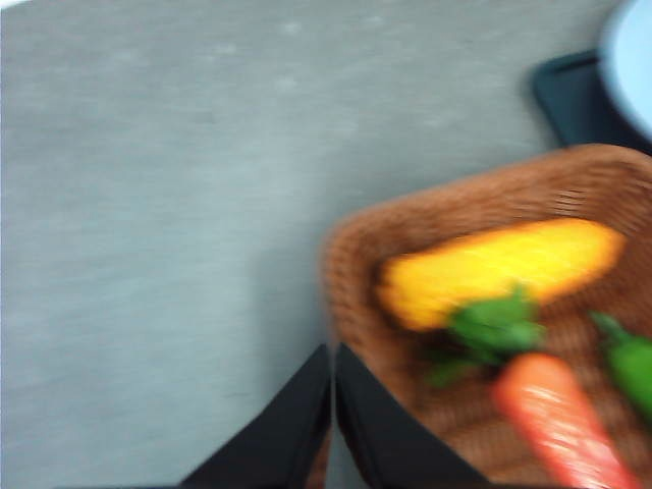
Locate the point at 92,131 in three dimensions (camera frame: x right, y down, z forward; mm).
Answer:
(-235, -107, 444)

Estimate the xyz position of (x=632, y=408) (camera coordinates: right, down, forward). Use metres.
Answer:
(0.154, 0.086, 0.244)

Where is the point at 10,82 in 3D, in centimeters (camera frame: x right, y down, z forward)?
(-35.8, -17.6, 50.3)

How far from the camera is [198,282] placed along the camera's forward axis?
34.9 centimetres

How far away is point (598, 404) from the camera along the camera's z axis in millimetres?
256

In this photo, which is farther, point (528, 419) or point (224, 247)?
point (224, 247)

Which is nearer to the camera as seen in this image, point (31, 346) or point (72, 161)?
point (31, 346)

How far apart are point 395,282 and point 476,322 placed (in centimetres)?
4.8

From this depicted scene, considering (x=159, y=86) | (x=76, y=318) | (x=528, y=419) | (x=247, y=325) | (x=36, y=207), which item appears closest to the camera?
(x=528, y=419)

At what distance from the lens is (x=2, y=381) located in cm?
33.6

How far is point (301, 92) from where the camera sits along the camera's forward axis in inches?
16.67

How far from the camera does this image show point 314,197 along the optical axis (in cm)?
36.8

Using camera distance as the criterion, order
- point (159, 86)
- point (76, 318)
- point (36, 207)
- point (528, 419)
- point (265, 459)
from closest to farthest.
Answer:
point (265, 459), point (528, 419), point (76, 318), point (36, 207), point (159, 86)

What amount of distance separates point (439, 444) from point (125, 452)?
286 millimetres

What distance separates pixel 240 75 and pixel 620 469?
1.375 ft

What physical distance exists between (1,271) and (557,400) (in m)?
0.419

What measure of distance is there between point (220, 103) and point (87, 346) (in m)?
0.239

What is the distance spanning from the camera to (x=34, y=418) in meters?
0.319

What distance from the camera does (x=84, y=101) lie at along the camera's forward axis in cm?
46.7

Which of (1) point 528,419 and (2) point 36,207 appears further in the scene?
(2) point 36,207

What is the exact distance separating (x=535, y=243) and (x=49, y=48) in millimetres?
552

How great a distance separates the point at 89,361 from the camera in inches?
13.11

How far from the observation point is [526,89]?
38.0 centimetres
